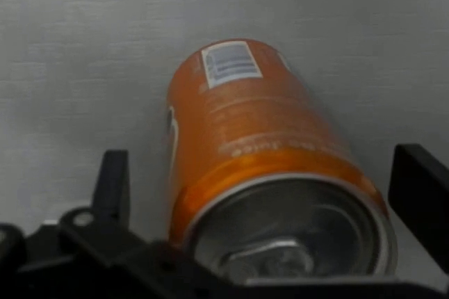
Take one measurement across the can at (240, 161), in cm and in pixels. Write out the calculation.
Real size ≈ 5.0 cm
Endpoints: (170, 167), (349, 153)
Size in the image = √((349 − 170)² + (167 − 153)²) = 180 px
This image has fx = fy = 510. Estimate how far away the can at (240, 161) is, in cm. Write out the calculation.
Depth = focal length × real size / size in the image = 510 × 5.0 / 180 = 14.2 cm
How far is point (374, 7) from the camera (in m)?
0.203
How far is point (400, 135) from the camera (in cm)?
22.7
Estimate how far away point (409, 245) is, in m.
0.252
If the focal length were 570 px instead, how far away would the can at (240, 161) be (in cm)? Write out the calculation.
Depth = focal length × real size / size in the image = 570 × 5.0 / 180 = 15.8 cm
